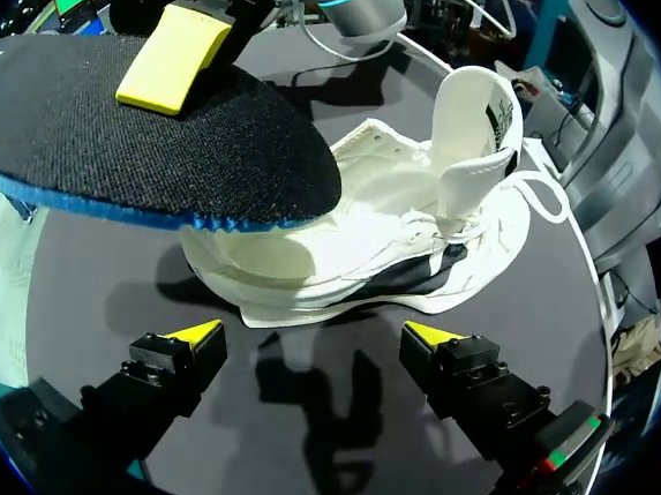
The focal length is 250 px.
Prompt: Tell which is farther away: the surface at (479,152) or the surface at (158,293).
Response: surface at (158,293)

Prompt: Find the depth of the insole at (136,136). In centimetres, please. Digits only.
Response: 3.9

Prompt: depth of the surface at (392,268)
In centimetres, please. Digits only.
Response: 12.1

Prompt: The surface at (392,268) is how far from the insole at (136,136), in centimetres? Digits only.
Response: 11.8

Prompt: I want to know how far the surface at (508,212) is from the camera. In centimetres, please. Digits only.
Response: 16.3

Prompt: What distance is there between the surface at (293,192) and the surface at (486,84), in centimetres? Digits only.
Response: 9.2

